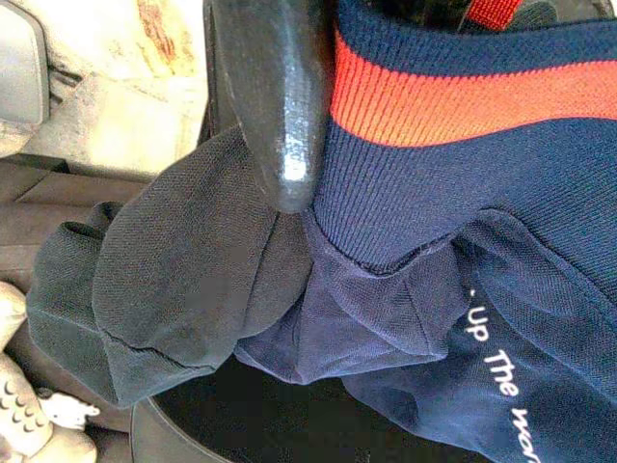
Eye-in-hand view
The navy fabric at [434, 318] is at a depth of 6 in.
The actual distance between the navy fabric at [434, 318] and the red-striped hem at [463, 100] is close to 4 in.
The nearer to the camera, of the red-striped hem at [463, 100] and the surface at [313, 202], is the red-striped hem at [463, 100].
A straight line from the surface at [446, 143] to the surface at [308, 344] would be 5 in long.
